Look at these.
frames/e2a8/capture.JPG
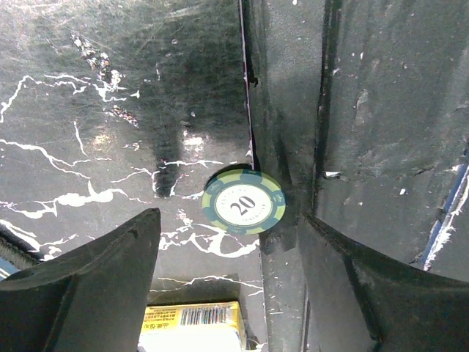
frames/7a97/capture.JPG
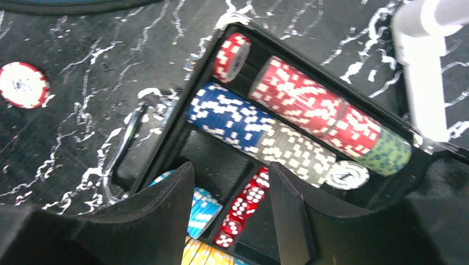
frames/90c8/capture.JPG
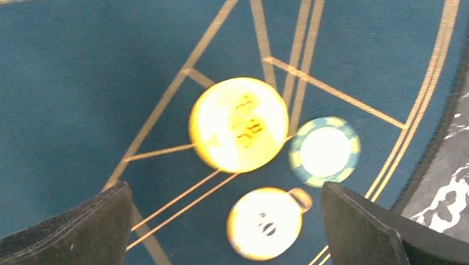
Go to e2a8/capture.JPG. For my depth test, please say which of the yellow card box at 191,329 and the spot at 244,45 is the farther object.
the yellow card box at 191,329
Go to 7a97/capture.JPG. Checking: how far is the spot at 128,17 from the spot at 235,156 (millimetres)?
approximately 161 mm
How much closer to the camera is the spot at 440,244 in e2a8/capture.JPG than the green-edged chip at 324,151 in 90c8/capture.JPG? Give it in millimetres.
34 mm
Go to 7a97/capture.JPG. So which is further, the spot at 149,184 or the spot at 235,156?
the spot at 235,156
